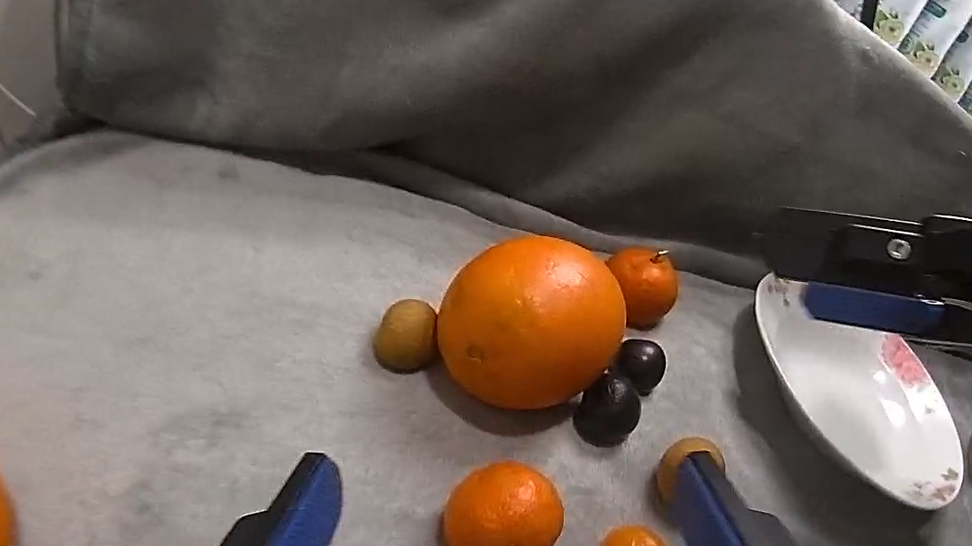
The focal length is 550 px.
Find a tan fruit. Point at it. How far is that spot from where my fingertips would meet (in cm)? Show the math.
Where the fingertips would meet: pixel (509, 457), depth ≈ 13.1 cm
Tan fruit: pixel (403, 343), depth ≈ 20.3 cm
Ahead = object depth - fingertip depth = 20.3 - 13.1 = 7.2 cm
Right of the fingertips ≈ -3.9 cm
Down from the fingertips ≈ -2.4 cm
Total distance = sqrt(ahead^2 + right^2 + down^2) = sqrt(7.2^2 + (-3.9)^2 + (-2.4)^2) = 8.5 cm
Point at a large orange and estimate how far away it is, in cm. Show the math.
Pixel: (532, 319)
Edge pixels: (455, 379), (605, 266)
Size in pixels = sqrt((605 - 455)^2 + (379 - 266)^2) = 188 px
True size ≈ 6.8 cm
Distance from the camera = focal length * true size / size in pixels = 550 * 6.8 / 188 = 19.9 cm
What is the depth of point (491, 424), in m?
0.206
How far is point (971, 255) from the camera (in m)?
0.095
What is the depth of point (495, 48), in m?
0.238
